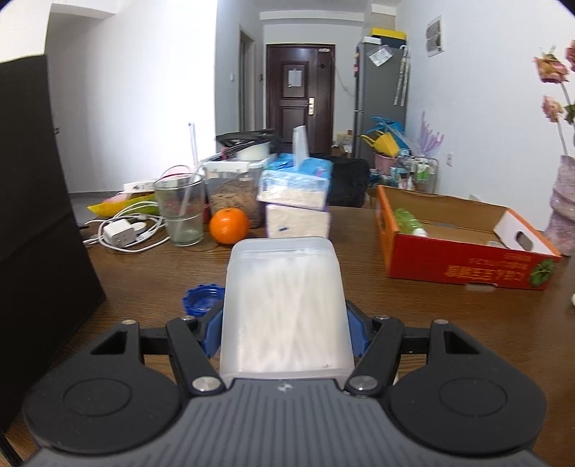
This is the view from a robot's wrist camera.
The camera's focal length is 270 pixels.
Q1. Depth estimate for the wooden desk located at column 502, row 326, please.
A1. It's 0.250 m away.

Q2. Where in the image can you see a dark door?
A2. column 300, row 93

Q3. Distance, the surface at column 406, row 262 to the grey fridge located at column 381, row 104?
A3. approx 2.825 m

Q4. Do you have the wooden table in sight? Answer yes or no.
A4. yes

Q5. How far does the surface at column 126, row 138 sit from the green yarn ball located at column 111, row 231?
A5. There isn't a green yarn ball in this view.

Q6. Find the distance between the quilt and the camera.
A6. I can't find the quilt in this picture.

